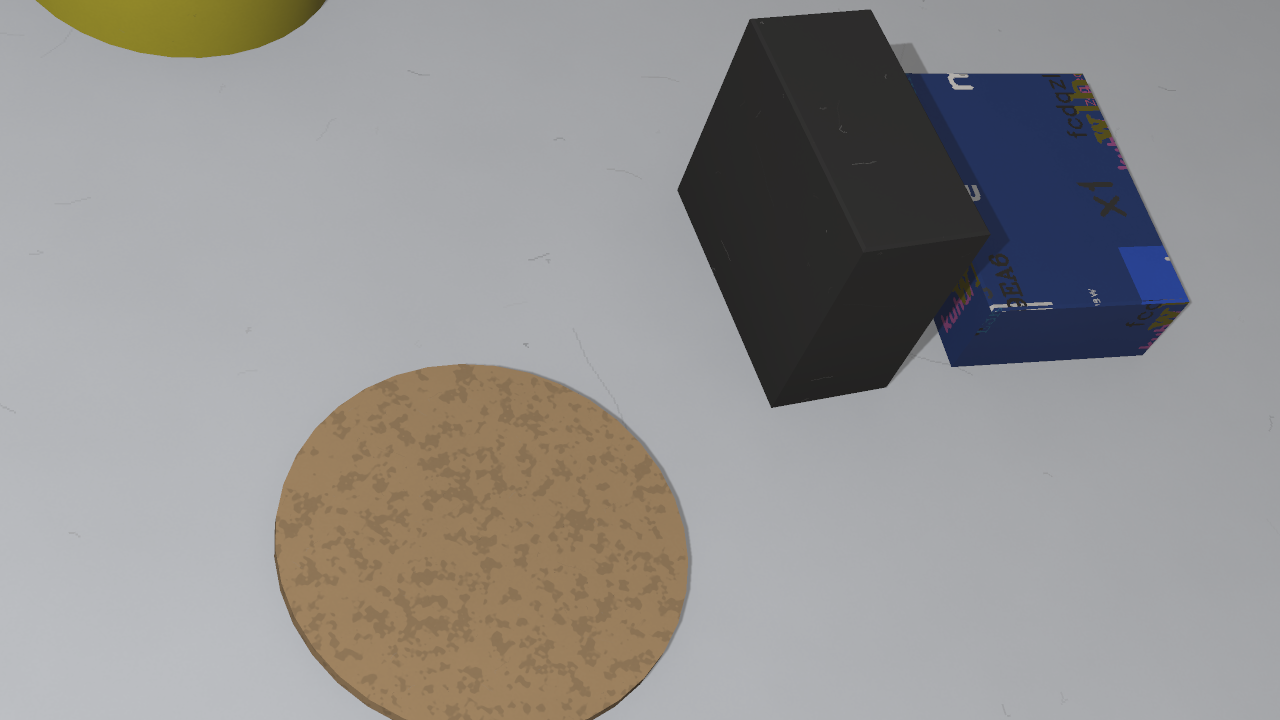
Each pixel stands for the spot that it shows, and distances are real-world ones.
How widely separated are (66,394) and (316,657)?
3.69 inches

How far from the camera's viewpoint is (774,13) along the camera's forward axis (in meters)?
0.57

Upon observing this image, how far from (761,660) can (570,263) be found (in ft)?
0.42

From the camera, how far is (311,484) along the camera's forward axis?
423 millimetres

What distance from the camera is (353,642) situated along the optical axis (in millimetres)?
403

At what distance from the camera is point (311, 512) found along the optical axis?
41.9 cm

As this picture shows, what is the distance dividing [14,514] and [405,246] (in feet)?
0.42

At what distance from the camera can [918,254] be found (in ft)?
1.40

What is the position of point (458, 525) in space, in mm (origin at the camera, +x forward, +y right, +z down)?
(427, -46, 42)

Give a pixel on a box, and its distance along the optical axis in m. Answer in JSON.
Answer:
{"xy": [1046, 225], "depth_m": 0.501}

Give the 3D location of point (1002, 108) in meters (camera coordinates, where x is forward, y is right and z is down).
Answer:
(0.524, 0.112, -0.077)

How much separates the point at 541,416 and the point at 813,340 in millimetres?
75

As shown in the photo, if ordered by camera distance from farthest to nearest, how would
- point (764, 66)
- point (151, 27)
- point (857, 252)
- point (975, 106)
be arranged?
1. point (975, 106)
2. point (151, 27)
3. point (764, 66)
4. point (857, 252)

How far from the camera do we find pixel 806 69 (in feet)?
1.47

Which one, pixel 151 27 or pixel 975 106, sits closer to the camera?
pixel 151 27

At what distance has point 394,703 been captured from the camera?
1.303 feet

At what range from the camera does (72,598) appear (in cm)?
39.6

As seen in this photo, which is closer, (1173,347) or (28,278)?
(28,278)
